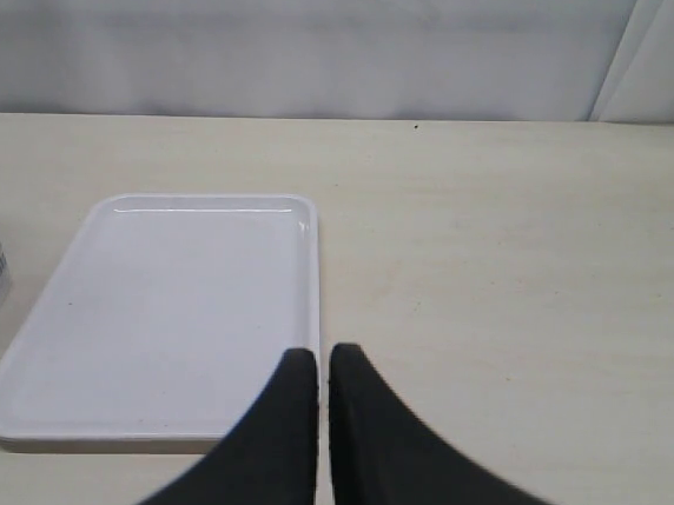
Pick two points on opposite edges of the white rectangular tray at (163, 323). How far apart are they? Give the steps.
Actual size ≈ 18.9 cm
Edges: (27, 318), (318, 318)
Apparent size = 318 - 27 = 291 px
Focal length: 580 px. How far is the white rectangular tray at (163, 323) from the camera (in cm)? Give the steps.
Depth = focal length × actual size / apparent size = 580 × 18.9 / 291 = 37.7 cm
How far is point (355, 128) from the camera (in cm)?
64.0
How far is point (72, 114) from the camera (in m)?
0.650
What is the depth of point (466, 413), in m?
0.329
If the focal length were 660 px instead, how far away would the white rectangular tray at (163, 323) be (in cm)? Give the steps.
Depth = focal length × actual size / apparent size = 660 × 18.9 / 291 = 42.9 cm
